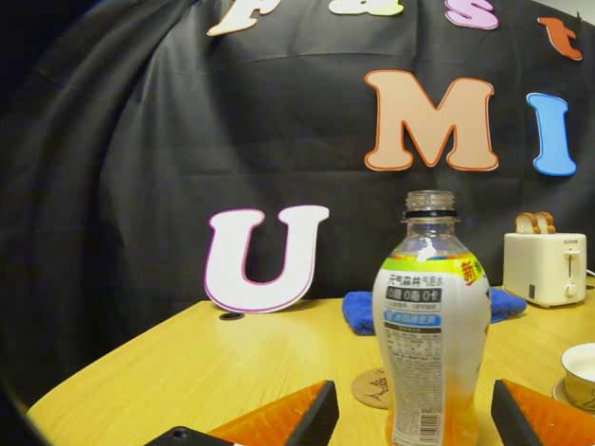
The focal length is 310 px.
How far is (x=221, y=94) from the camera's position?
2.416ft

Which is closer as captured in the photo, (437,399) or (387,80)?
(437,399)

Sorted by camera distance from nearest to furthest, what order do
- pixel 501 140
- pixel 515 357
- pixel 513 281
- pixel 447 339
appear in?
pixel 447 339
pixel 515 357
pixel 513 281
pixel 501 140

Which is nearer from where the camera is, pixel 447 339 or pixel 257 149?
pixel 447 339

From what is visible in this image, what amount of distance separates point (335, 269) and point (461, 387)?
59.6 cm

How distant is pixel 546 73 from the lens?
61.6 centimetres

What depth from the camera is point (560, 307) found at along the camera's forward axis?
0.354 m

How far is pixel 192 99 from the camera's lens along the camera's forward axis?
2.409 feet

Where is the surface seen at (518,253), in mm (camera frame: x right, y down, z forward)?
(415, 60, 460)

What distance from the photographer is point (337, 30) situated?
73.4cm

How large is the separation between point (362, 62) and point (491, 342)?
0.803 m

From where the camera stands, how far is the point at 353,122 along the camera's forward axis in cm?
70.7

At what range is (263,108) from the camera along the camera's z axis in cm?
72.9

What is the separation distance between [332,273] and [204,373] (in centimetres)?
44.1

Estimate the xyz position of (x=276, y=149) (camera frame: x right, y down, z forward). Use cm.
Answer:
(-6.2, -20.0, 72.4)

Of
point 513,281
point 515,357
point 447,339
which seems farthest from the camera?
point 513,281

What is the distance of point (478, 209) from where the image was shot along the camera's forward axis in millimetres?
657

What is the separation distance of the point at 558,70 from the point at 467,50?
0.318 meters

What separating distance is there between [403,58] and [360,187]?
457 millimetres

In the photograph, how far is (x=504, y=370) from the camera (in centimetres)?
21.8

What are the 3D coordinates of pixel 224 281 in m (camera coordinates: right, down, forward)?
(-0.166, 0.135, 0.641)

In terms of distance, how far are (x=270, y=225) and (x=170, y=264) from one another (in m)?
0.281

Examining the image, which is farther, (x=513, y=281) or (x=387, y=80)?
(x=387, y=80)
